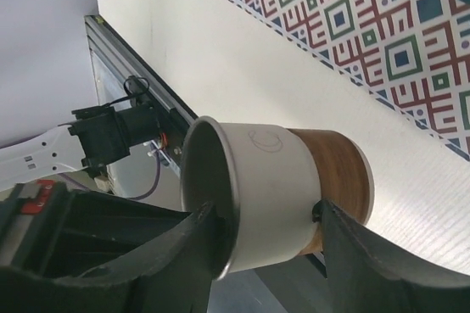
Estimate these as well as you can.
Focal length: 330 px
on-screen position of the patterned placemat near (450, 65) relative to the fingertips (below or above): above
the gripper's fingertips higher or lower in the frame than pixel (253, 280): higher
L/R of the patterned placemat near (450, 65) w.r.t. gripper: right
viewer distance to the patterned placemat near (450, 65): 0.21 meters
